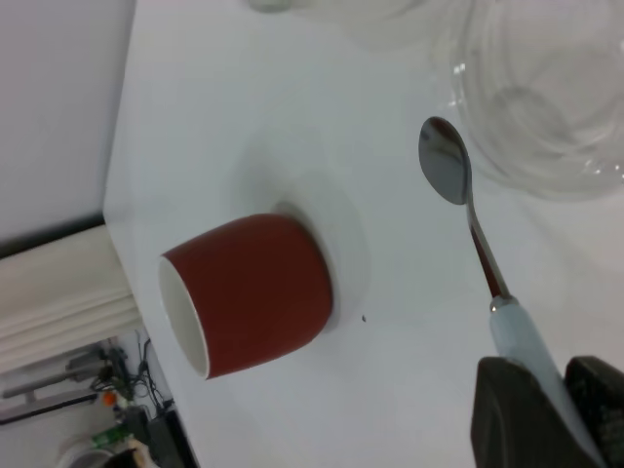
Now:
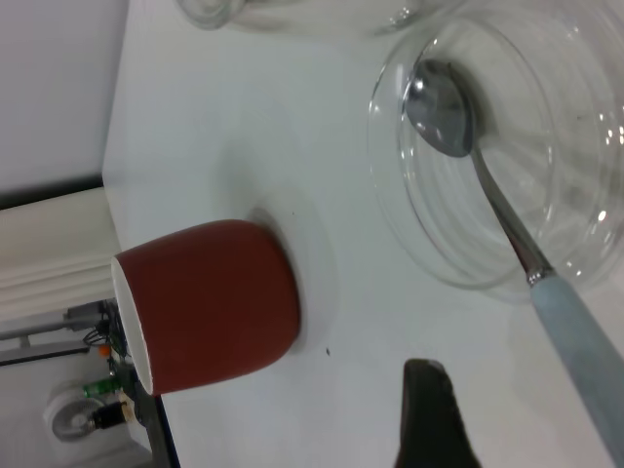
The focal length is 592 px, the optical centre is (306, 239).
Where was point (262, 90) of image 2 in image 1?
[277, 92]
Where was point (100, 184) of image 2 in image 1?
[102, 222]
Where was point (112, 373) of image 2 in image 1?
[119, 421]
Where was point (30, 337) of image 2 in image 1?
[36, 392]
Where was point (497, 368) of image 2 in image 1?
[529, 286]
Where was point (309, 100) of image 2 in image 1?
[326, 92]
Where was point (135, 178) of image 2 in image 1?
[141, 208]
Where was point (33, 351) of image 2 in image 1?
[41, 404]
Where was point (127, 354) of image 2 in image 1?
[135, 397]
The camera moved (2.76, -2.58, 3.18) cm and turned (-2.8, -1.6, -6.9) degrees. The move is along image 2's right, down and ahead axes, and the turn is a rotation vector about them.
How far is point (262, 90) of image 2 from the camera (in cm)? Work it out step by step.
Match in image 1: (277, 92)
Lens distortion: small
Corrected for the turn = (277, 92) rotated by (2.8, 1.6, 6.9) degrees = (313, 60)
Shift in x = 313 - 262 = 51 px
Pixels from centre = 313 - 306 = 7 px
Depth = (focal length * move right - pixels from centre * move ahead) / shift = (592 * 2.76 - 7 * 3.18) / 51 = (1633.92 - 22.26) / 51 = 1611.66 / 51 = 31.6 cm
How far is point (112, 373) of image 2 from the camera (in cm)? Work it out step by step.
Match in image 1: (119, 421)
Lens distortion: small
Corrected for the turn = (119, 421) rotated by (2.8, 1.6, 6.9) degrees = (121, 366)
Shift in x = 121 - 112 = 9 px, too small to triangulate
Depth: about 238.3 cm
